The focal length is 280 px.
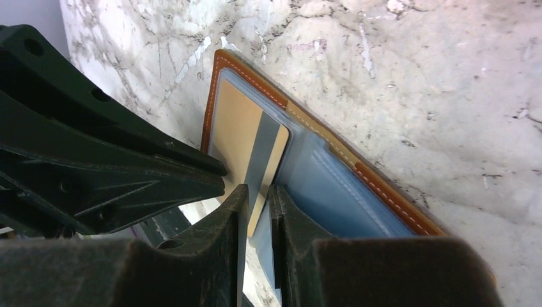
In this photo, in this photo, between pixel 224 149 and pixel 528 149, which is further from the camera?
pixel 224 149

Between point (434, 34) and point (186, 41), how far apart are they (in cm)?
15.8

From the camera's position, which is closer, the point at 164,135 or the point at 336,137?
the point at 336,137

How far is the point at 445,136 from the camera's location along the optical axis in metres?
0.088

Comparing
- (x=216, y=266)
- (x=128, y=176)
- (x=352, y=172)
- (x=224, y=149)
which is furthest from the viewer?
(x=224, y=149)

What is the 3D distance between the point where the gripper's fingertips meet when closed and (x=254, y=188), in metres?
0.011

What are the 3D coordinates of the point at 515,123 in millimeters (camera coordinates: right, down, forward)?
(66, -9, 75)

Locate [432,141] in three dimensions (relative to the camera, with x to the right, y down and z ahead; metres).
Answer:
(0.053, -0.005, 0.091)

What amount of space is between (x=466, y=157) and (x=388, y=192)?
0.028m

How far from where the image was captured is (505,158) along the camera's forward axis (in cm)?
7.8

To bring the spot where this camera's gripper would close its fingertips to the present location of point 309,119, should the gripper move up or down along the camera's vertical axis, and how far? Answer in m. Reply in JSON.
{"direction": "up", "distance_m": 0.034}

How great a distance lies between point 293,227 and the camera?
0.284ft

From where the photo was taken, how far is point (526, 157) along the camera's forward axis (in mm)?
75

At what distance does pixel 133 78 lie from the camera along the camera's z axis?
287 millimetres

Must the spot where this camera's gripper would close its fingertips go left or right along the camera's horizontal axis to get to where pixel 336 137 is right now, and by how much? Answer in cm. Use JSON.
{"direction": "right", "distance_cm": 3.4}

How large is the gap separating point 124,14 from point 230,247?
0.277 m

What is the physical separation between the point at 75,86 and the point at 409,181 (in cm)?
15.8

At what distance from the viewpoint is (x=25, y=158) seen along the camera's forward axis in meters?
0.123

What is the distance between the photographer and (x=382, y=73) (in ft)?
0.322

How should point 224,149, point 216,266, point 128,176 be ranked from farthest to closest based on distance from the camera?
1. point 224,149
2. point 128,176
3. point 216,266

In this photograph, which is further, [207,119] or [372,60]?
[207,119]

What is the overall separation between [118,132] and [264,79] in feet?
0.267

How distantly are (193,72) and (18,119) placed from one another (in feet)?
0.344

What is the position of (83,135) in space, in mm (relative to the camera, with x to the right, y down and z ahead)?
(-89, -9, 129)

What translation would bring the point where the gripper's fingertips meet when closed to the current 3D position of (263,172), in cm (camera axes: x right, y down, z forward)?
(0.1, -0.9, 0.1)

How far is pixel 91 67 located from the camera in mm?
412

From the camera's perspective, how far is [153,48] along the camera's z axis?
0.233 meters
